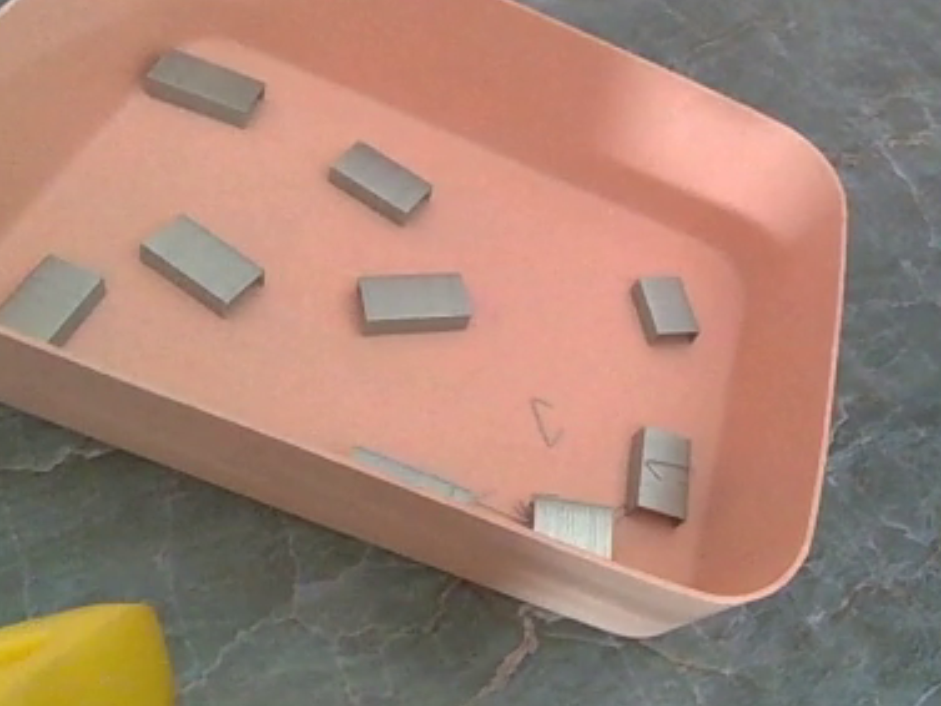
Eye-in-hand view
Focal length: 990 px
[INFO] side offset from the gripper to the pink tray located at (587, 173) (cm; use signs: + is right): -0.9
[INFO] fingertip plane to the pink tray (cm): 18.7
